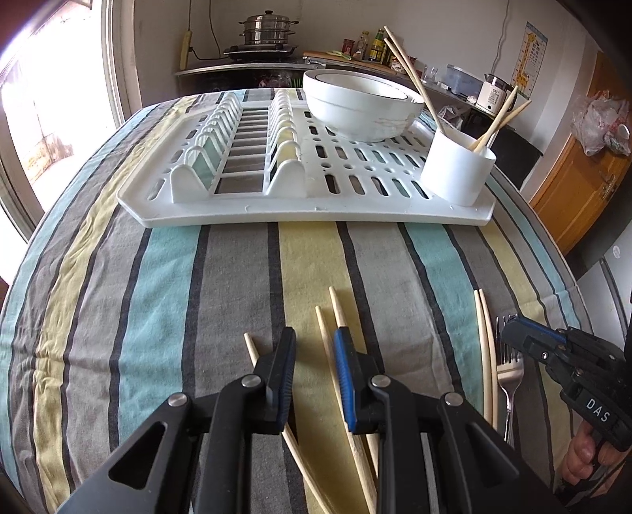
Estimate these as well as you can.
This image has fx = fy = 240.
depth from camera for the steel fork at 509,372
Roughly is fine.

12 centimetres from the camera.

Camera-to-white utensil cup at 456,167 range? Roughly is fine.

Roughly 18 centimetres.

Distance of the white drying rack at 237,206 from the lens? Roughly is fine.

About 16 centimetres.

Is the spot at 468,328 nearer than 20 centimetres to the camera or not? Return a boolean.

true

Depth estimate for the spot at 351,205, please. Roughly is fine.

The camera is 18 centimetres from the spot at 351,205.

